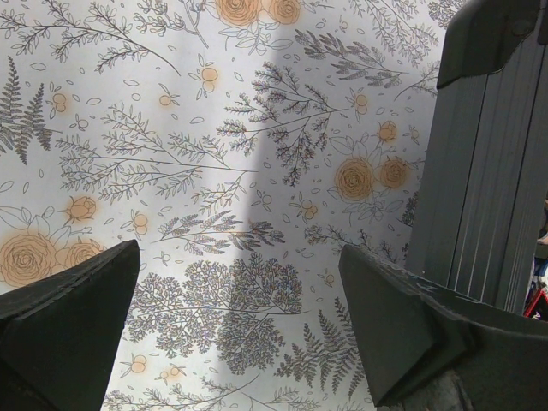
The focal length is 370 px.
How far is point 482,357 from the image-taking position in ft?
0.21

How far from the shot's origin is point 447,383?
75 millimetres

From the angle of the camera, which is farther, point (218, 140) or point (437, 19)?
point (437, 19)

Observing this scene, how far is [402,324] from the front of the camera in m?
0.10

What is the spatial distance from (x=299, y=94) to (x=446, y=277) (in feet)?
0.69

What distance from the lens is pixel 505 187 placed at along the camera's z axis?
0.16m

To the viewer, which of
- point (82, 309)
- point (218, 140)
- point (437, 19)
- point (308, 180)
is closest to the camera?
point (82, 309)

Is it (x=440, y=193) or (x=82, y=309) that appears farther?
(x=440, y=193)

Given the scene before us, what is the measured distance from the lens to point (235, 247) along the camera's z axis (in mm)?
311

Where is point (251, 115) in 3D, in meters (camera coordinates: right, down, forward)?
(-0.020, -0.076, 0.311)

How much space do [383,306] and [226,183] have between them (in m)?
0.22

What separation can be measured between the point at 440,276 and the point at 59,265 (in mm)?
259

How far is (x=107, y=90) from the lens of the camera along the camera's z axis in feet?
0.90

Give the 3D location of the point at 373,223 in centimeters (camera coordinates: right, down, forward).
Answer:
(9.2, 1.6, 35.2)

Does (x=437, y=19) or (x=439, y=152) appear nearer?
(x=439, y=152)

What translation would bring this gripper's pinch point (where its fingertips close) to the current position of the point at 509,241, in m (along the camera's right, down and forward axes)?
(0.109, -0.006, 0.006)

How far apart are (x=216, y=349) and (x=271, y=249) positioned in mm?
98

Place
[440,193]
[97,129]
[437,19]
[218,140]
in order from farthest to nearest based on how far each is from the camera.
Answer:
1. [437,19]
2. [218,140]
3. [97,129]
4. [440,193]

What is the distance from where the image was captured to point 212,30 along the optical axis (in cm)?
29.7

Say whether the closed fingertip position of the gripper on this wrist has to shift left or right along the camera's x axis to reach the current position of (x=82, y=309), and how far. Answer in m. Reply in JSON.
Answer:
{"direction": "left", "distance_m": 0.039}

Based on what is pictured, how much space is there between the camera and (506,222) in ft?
0.51

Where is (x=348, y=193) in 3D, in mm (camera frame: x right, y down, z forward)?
(67, -11, 342)

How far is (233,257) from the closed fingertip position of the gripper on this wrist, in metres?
0.17

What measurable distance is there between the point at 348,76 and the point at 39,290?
30.9 centimetres

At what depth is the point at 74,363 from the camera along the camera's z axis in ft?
0.31

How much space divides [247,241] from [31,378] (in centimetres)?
24.2

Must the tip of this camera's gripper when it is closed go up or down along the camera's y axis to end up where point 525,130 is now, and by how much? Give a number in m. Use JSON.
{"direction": "up", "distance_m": 0.050}
